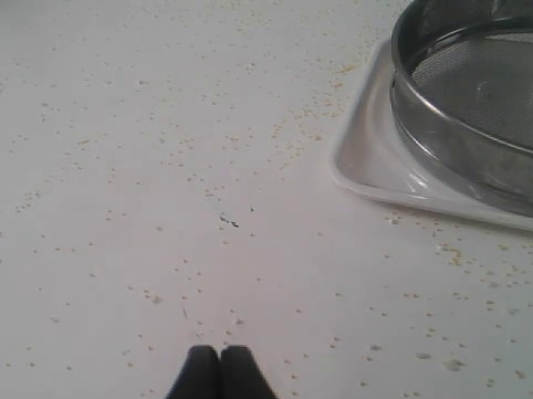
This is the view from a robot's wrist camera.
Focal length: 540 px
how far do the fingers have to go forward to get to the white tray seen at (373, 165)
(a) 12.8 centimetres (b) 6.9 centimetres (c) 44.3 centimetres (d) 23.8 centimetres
(d) 23.8 centimetres
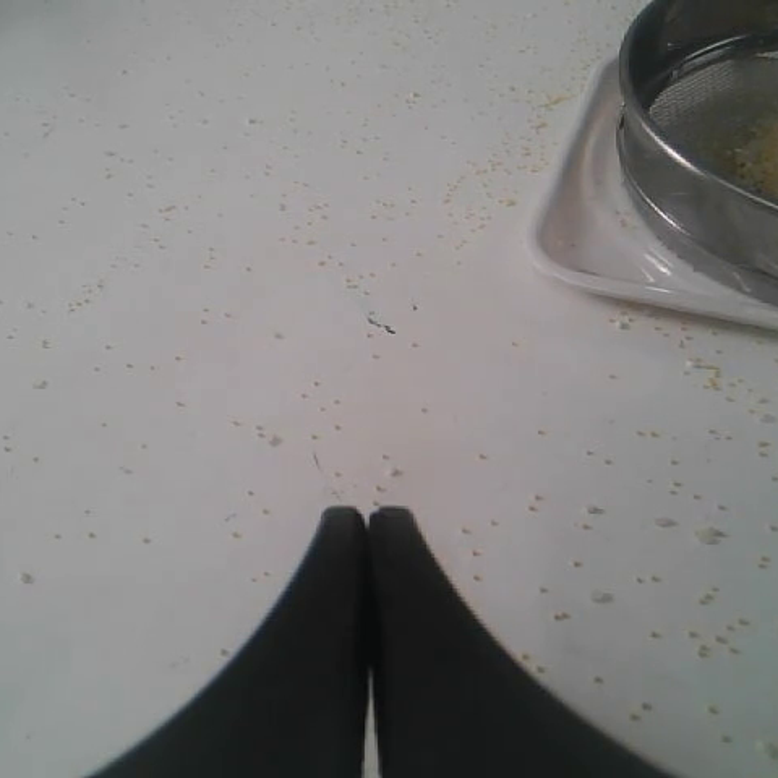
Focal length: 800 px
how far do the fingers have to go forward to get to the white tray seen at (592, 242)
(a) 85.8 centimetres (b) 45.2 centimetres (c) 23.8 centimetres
(c) 23.8 centimetres
